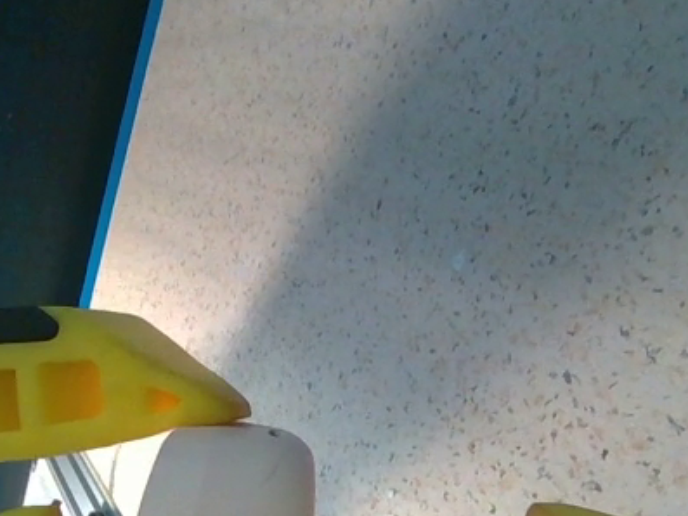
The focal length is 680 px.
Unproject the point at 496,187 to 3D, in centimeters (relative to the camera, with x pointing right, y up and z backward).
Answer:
(6.4, 2.9, -29.4)

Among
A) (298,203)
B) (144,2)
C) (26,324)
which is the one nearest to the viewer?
(26,324)

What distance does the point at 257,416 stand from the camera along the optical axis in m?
0.403

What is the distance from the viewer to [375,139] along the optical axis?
0.363 metres

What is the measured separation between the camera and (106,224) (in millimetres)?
705

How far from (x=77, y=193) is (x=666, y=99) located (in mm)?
609

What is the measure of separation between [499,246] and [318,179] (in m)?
0.141

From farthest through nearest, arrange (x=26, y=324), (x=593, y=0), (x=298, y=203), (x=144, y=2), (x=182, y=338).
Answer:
(x=144, y=2)
(x=182, y=338)
(x=298, y=203)
(x=593, y=0)
(x=26, y=324)

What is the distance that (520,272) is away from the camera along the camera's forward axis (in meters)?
0.277

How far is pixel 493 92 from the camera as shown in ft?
1.003

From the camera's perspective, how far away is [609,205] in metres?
0.253

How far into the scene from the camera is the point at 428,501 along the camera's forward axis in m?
0.292

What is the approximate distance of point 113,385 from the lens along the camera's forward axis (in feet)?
0.363

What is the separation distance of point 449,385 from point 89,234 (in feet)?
1.789

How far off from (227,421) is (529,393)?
0.174 m

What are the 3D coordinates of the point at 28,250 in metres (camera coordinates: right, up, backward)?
(-0.333, 0.009, -0.690)

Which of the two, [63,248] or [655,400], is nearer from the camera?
[655,400]

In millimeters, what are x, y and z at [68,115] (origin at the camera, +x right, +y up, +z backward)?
(-285, 148, -684)

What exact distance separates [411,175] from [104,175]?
1.596ft

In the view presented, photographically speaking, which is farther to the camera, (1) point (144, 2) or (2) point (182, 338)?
(1) point (144, 2)

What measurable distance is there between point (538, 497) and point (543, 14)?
0.633ft

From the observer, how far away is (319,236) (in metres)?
0.386

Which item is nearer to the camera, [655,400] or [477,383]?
[655,400]
